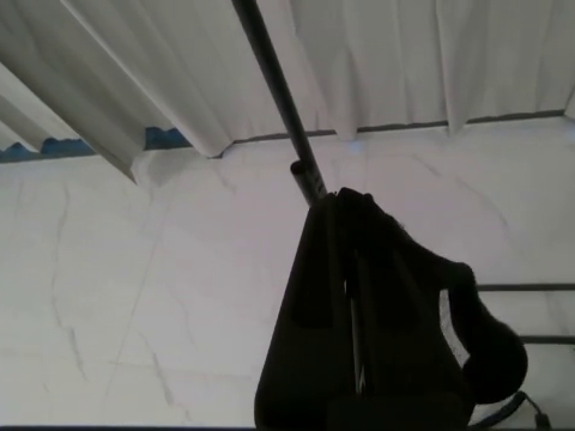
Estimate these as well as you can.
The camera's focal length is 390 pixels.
Prompt: What depth does the camera see the surface at <159, 344> at?
A) 1.30 m
B) 0.61 m
Response: A) 1.30 m

Prompt: What depth does the camera see the surface at <568, 214> at?
A) 0.34 m
B) 1.11 m
C) 0.19 m
D) 0.61 m
Response: B) 1.11 m

Prompt: What depth does the camera see the surface at <241, 77> at?
A) 0.24 m
B) 0.76 m
C) 1.37 m
D) 0.43 m
Response: C) 1.37 m

Prompt: What depth does the camera see the surface at <169, 308> at?
A) 1.36 m
B) 0.65 m
C) 0.31 m
D) 2.82 m
Response: A) 1.36 m

Prompt: What depth does the camera see the surface at <531, 47> at?
A) 3.18 m
B) 2.24 m
C) 1.11 m
D) 1.57 m
Response: C) 1.11 m

Prompt: What depth does the camera see the surface at <35, 181> at?
A) 4.42 m
B) 1.90 m
C) 6.75 m
D) 2.90 m
Response: B) 1.90 m

Prompt: In three-dimensional space, how far apart are the surface at <169, 308> and the surface at <241, 77>?
A) 0.51 m
B) 0.84 m
Response: B) 0.84 m

Prompt: Give the depth of the surface at <405, 108> relative to the camera.
A) 2.30 m
B) 1.37 m
Response: B) 1.37 m

